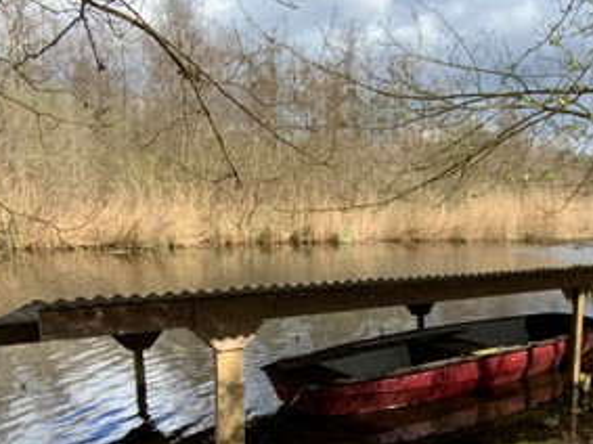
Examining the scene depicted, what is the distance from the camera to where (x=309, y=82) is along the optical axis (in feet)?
15.0

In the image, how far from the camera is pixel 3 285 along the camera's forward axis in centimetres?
2029

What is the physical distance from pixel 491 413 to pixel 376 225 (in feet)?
67.4

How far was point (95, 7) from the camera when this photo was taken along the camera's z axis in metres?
3.10

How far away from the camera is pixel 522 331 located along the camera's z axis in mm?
12419

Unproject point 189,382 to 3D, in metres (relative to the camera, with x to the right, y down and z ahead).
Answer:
(-1.64, 2.68, 11.48)

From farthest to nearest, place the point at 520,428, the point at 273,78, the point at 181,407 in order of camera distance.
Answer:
the point at 181,407, the point at 520,428, the point at 273,78

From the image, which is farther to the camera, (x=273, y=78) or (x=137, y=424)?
(x=137, y=424)

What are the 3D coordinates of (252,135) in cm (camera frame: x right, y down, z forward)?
(-147, -350, 3064)

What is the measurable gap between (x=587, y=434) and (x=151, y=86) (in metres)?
18.0

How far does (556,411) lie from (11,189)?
68.8 ft

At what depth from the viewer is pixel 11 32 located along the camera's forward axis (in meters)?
3.74

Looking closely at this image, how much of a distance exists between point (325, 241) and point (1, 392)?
19.8 meters

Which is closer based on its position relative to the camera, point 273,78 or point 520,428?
point 273,78

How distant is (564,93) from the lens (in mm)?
5095

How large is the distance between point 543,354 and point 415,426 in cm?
319

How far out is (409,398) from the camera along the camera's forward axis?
30.5 feet

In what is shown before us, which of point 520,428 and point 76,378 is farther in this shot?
point 76,378

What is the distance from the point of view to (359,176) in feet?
101

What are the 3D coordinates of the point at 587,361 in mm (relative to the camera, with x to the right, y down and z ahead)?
(5531, 2615, 11689)

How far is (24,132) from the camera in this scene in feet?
91.6

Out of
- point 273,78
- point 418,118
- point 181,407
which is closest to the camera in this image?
point 273,78

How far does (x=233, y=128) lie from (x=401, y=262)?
962 cm
